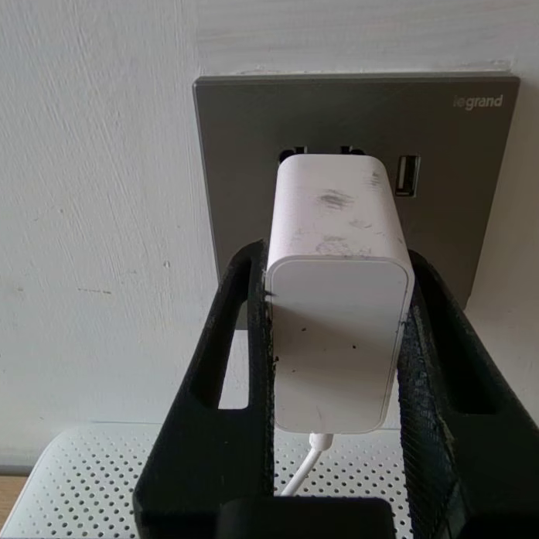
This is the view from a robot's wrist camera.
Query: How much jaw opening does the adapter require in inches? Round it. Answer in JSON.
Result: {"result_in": 1}
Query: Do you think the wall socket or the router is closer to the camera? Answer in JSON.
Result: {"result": "wall socket"}
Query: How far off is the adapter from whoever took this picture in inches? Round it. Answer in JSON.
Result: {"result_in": 4}
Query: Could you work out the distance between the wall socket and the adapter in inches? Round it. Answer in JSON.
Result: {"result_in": 2}
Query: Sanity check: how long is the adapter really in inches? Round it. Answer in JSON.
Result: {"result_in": 3}
